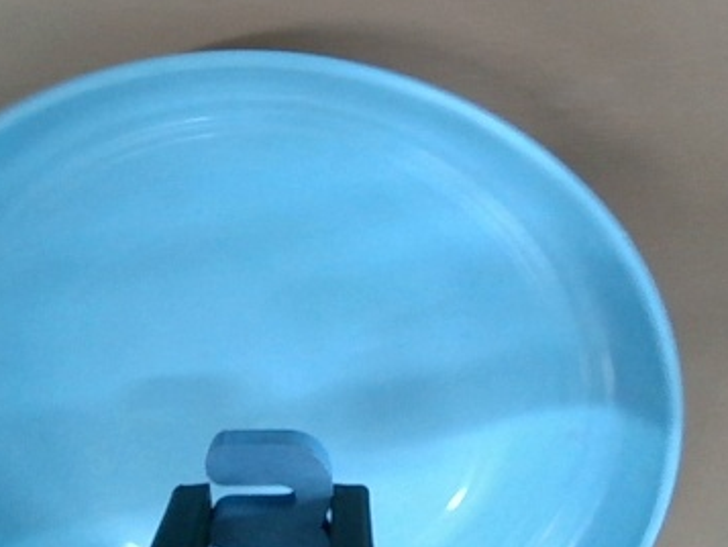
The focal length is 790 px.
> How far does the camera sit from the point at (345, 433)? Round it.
21 cm
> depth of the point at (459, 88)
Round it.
18 cm
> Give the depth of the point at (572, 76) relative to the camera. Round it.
18 cm
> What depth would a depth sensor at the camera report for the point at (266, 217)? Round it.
18 cm
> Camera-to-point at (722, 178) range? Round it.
19 cm
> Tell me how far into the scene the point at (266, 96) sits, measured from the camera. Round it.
16 cm
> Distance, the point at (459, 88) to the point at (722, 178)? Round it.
7 cm
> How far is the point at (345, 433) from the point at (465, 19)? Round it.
11 cm
